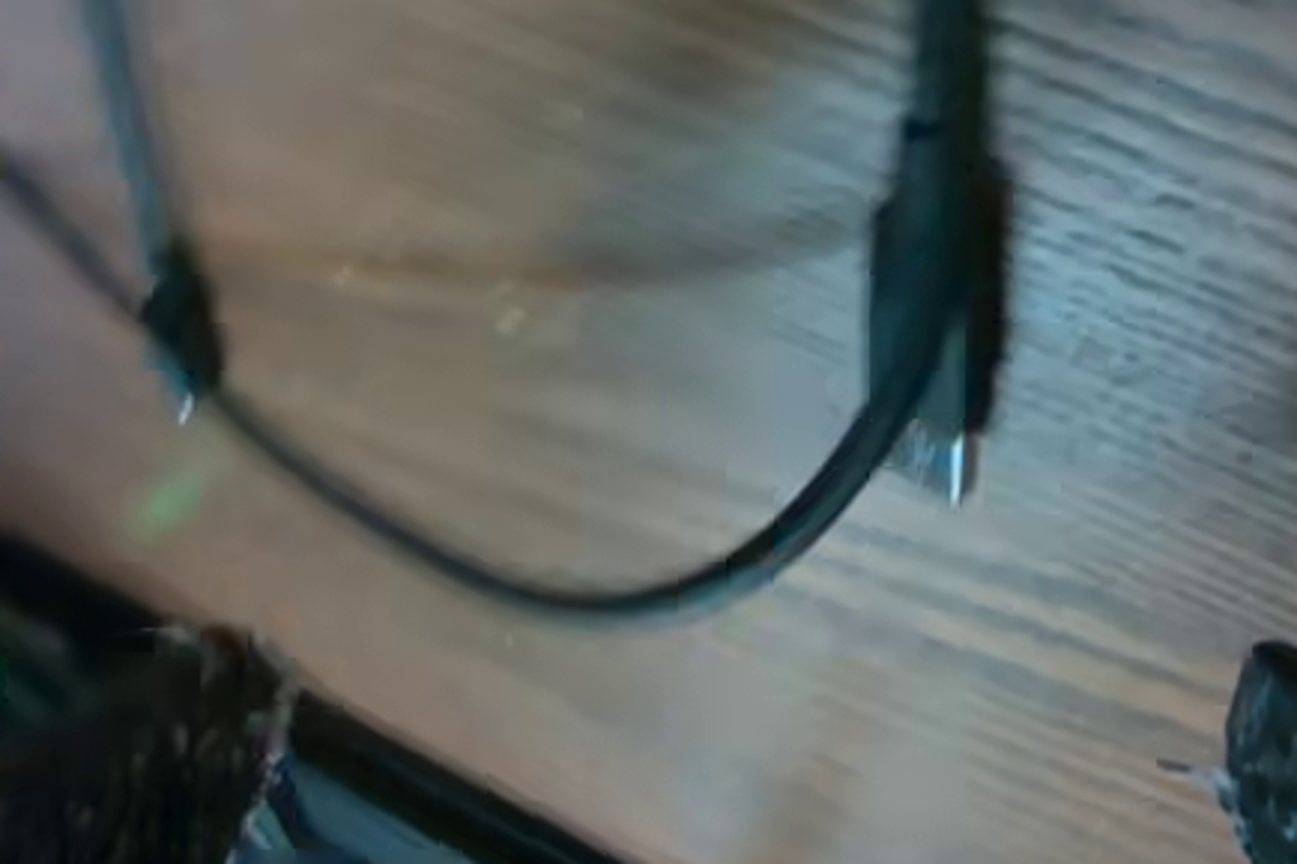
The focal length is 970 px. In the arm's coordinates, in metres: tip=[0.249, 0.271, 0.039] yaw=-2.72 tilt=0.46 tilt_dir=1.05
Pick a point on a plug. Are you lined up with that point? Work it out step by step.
Plug: pixel (939, 288)
Where the gripper would land: (886, 411)
Gap right in the image ≈ 0.005 m
Gap up in the image ≈ 0.022 m
Image right, in the arm's axes = (cos(yaw), sin(yaw)) = (cos(-2.72), sin(-2.72)) = (-0.912, -0.409)
Image up, in the arm's axes = (-sin(yaw), cos(yaw)) = (0.409, -0.912)
Move = gap right · image right + gap up · image up = 0.005 · (-0.912, -0.409) + 0.022 · (0.409, -0.912) = (0.004, -0.022) m
New position = tip + move = (0.249, 0.271) + (0.004, -0.022) = (0.253, 0.249) m
Length of the move = √(0.004² + (-0.022)²) = 0.022 m
Lined up (within 0.02 m)? 0.022 ≥ 0.02, so no
